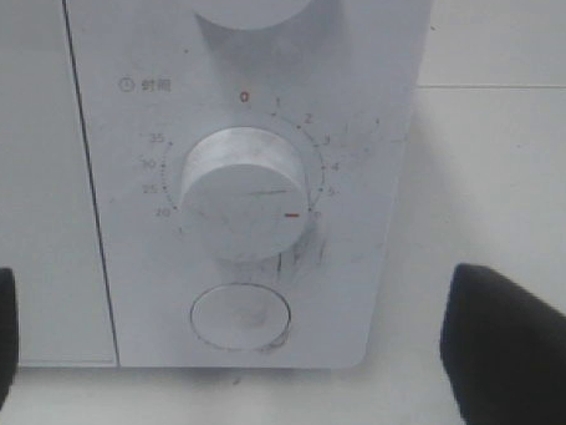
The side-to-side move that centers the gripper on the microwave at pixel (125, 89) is 3 cm to the left.
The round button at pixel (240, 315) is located 11 cm from the end effector's fingertips.
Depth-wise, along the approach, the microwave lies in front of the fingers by 7 cm.
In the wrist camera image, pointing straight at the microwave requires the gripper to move up.
